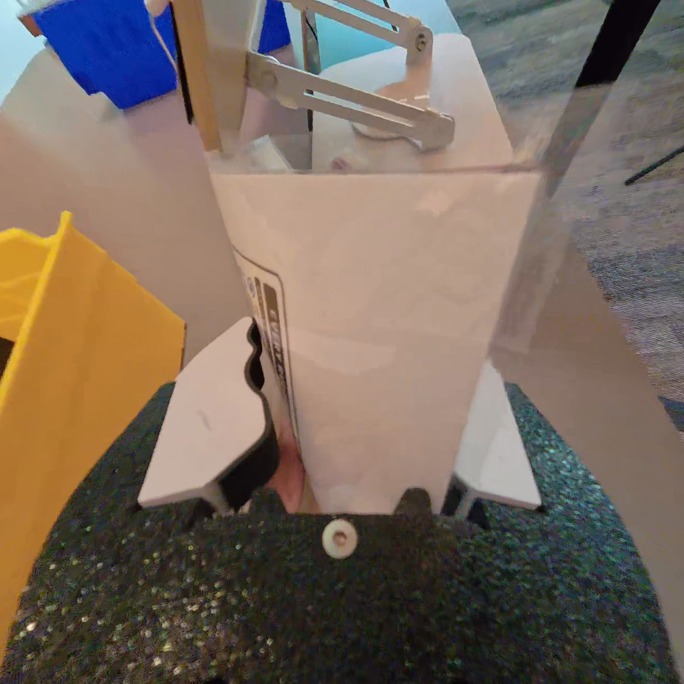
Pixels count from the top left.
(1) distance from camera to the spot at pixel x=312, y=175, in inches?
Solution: 2.2 inches
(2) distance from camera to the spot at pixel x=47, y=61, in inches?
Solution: 22.6 inches
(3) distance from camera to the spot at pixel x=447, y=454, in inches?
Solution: 2.5 inches
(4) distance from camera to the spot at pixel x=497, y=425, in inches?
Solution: 2.9 inches
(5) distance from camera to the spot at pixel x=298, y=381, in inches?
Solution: 3.3 inches
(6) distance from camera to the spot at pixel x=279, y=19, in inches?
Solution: 14.2 inches
